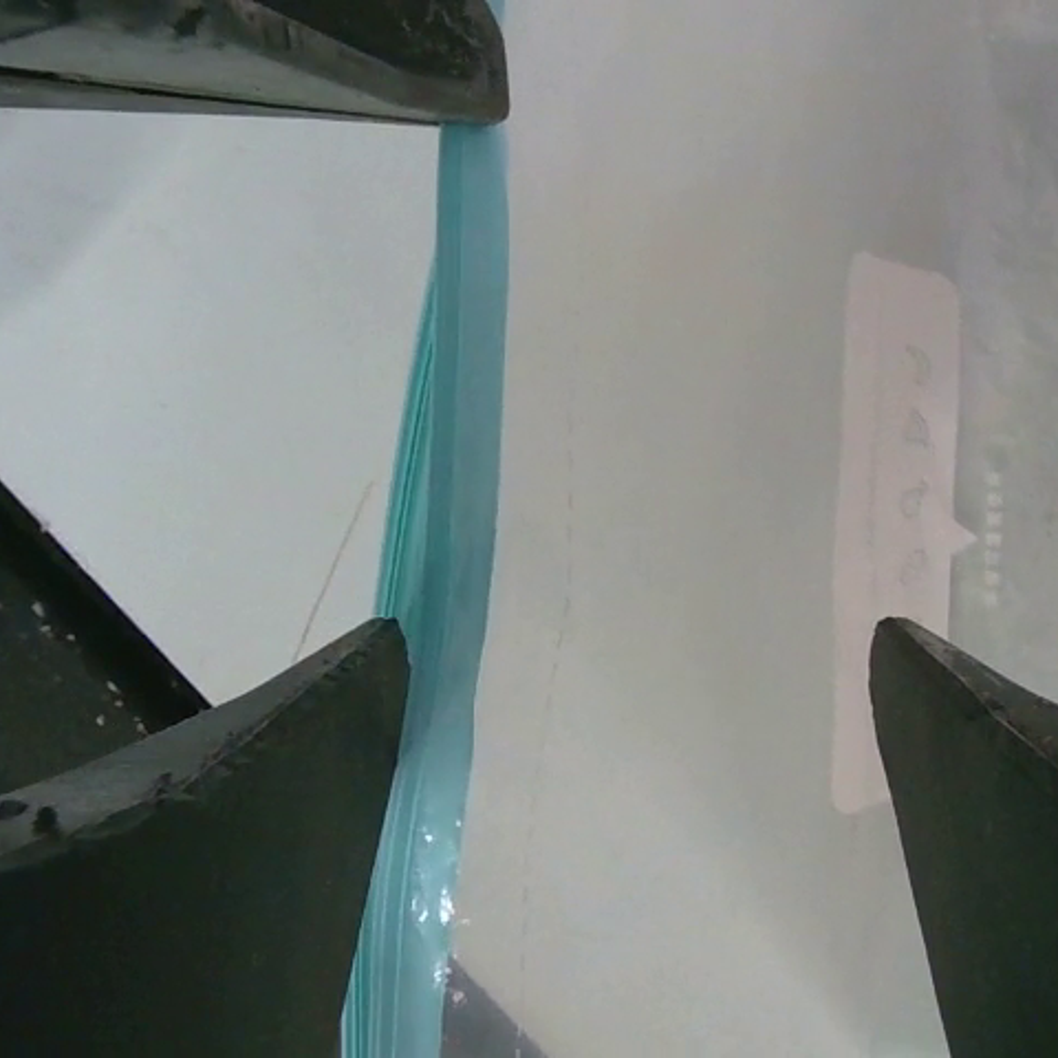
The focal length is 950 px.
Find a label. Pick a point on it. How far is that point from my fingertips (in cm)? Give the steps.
Where the fingertips would meet: pixel (637, 642), depth ≈ 14.9 cm
Label: pixel (902, 534), depth ≈ 23.4 cm
Ahead = object depth - fingertip depth = 23.4 - 14.9 = 8.5 cm
Right of the fingertips ≈ 6.5 cm
Down from the fingertips ≈ -1.7 cm
Straight-line distance = sqrt(ahead^2 + right^2 + down^2) = sqrt(8.5^2 + 6.5^2 + (-1.7)^2) = 10.8 cm
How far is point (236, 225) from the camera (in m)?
0.255
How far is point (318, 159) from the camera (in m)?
0.253
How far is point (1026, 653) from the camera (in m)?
0.230
